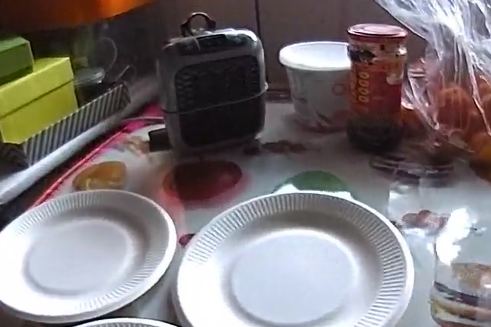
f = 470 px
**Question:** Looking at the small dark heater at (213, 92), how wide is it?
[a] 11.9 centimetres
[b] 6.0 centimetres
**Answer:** [a]

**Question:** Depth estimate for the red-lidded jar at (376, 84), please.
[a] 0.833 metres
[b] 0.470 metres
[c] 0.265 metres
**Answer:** [b]

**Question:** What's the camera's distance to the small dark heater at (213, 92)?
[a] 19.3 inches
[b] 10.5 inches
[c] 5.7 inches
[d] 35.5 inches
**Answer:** [a]

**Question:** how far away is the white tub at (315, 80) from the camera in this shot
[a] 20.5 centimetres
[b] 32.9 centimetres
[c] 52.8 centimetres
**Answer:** [c]

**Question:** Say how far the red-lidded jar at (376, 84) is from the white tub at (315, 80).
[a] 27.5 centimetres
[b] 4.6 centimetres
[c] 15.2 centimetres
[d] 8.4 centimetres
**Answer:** [d]

